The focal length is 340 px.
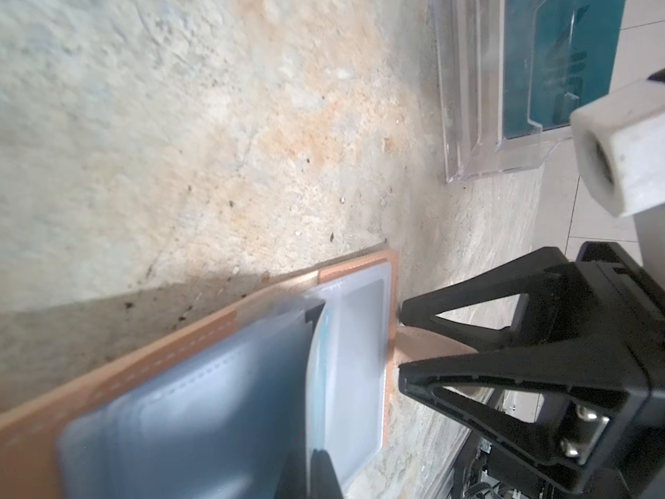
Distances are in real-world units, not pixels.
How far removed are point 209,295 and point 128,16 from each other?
0.196ft

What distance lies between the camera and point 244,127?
9.3cm

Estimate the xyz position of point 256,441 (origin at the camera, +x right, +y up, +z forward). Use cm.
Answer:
(-2.5, -5.8, 10.3)

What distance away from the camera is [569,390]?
0.133 metres

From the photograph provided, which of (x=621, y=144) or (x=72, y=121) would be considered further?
(x=621, y=144)

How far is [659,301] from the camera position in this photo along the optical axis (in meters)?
0.148

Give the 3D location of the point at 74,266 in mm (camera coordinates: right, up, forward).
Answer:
(-51, -3, 62)

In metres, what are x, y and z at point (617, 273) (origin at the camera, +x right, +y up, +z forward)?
(0.132, -0.011, 0.168)

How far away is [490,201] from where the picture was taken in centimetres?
33.2

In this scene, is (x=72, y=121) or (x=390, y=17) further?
(x=390, y=17)

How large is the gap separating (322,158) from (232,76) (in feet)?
0.136

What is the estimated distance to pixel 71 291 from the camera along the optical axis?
2.44 inches

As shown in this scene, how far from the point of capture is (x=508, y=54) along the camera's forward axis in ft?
0.701

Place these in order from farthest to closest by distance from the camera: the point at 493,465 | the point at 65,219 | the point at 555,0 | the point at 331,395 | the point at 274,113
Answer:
the point at 493,465, the point at 555,0, the point at 331,395, the point at 274,113, the point at 65,219

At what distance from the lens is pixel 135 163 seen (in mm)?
70

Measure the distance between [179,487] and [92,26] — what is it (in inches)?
3.87

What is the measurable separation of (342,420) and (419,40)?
17.2 centimetres

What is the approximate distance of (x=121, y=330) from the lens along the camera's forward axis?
2.77 inches

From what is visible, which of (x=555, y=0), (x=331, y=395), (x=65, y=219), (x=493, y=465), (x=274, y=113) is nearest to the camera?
(x=65, y=219)

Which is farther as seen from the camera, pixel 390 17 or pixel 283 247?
pixel 390 17

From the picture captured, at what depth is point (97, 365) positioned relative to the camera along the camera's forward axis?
0.067 metres

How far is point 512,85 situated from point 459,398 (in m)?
0.177

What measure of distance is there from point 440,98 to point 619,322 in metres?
0.133
